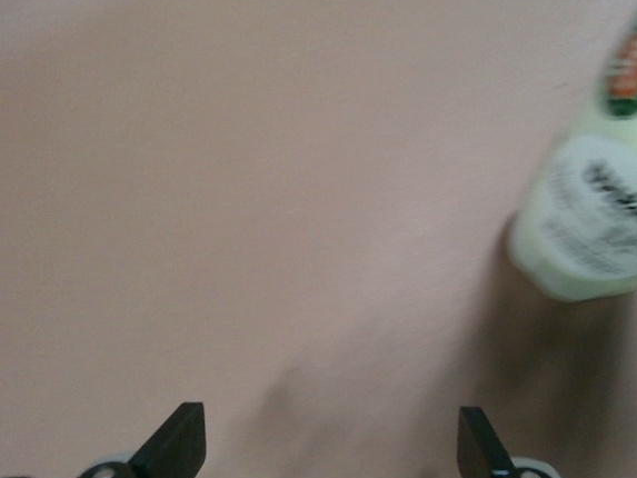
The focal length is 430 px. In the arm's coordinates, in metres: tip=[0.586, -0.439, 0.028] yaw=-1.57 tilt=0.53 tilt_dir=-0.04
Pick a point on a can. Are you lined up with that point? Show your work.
Can: at (617, 185)
Going straight down, the gripper lands at: (335, 436)
Offset right in the picture ≈ 0.098 m
Offset up in the picture ≈ 0.072 m
Picture right, in the arm's axes = (cos(yaw), sin(yaw)) = (cos(-1.57), sin(-1.57)) = (0.001, -1.000)
Picture up, in the arm's axes = (-sin(yaw), cos(yaw)) = (1.000, 0.001)
Move = offset right × picture right + offset up × picture up = 0.098 × (0.001, -1.000) + 0.072 × (1.000, 0.001) = (0.072, -0.098) m
Target = tip + move = (0.586, -0.439) + (0.072, -0.098) = (0.658, -0.537) m
Length of the move = √(0.072² + (-0.098)²) = 0.122 m
Lined up (within 0.02 m)? 0.122 ≥ 0.02, so no
